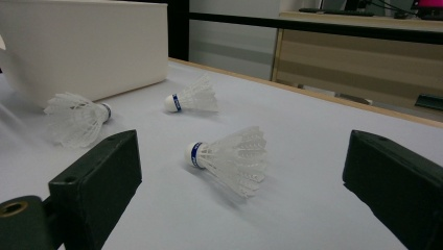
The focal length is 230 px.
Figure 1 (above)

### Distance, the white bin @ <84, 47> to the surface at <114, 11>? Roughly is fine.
7 cm.

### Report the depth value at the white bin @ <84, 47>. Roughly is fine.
32 cm.

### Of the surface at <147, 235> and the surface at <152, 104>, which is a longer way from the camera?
The surface at <152, 104>.

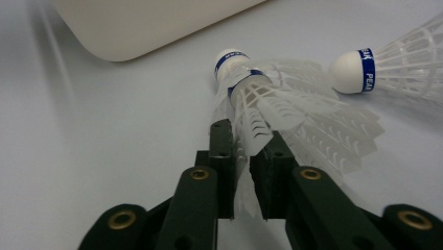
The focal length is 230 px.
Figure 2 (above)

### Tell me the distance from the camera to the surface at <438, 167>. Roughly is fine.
12 cm.

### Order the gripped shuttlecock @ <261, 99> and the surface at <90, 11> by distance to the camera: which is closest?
The gripped shuttlecock @ <261, 99>.

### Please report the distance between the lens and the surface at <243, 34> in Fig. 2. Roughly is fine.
20 cm.

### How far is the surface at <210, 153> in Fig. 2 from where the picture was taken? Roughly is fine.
8 cm.

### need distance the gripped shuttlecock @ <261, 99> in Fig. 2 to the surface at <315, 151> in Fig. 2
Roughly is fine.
3 cm.

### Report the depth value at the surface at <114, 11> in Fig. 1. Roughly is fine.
34 cm.

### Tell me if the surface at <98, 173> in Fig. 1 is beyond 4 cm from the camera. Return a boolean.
True

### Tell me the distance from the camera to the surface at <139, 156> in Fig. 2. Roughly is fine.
14 cm.

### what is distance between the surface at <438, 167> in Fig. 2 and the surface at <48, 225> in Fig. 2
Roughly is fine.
20 cm.

